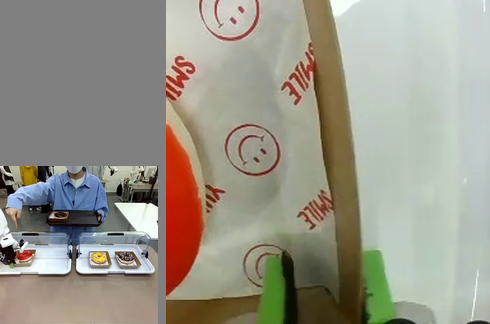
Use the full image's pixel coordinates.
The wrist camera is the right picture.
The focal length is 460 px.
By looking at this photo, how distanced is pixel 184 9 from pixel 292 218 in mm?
75

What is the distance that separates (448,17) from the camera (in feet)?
0.422

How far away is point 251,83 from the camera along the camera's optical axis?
0.133 m

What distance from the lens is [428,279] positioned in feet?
0.534

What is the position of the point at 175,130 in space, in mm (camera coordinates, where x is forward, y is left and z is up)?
(121, 41, 8)

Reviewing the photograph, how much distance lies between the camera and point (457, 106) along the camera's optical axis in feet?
0.455

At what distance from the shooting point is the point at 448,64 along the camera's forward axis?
0.439 feet

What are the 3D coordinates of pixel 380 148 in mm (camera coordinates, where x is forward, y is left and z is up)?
(144, -17, 4)

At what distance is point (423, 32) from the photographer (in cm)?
13.0

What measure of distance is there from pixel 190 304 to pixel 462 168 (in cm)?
10.9

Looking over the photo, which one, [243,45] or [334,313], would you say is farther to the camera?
[334,313]

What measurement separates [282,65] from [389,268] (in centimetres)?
8.0

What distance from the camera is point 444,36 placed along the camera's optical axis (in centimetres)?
13.1

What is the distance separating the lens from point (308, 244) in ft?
0.511

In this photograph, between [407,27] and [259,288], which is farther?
[259,288]

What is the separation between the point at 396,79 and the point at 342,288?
6.9 centimetres

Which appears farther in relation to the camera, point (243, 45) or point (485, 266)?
point (485, 266)

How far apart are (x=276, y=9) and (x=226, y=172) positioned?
5.3 cm

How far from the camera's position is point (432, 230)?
155 mm

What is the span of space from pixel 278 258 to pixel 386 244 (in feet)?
0.121

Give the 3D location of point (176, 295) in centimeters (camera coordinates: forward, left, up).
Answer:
(16.3, 5.6, -5.1)
